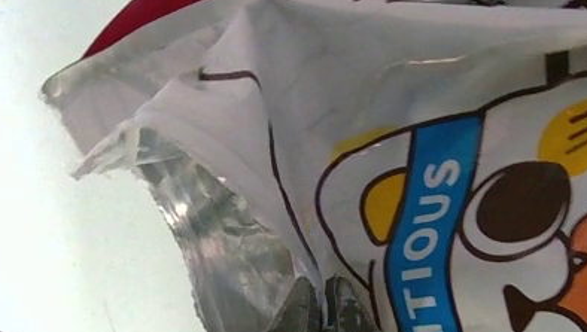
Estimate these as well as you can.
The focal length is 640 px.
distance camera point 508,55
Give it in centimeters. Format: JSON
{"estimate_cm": 17.3}
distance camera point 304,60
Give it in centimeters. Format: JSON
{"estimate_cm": 17.1}
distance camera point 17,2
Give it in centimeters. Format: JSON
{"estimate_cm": 40.4}
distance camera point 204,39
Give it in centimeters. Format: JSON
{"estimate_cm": 17.7}
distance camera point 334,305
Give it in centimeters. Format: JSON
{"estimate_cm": 12.0}
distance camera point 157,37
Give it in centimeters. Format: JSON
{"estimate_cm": 17.9}
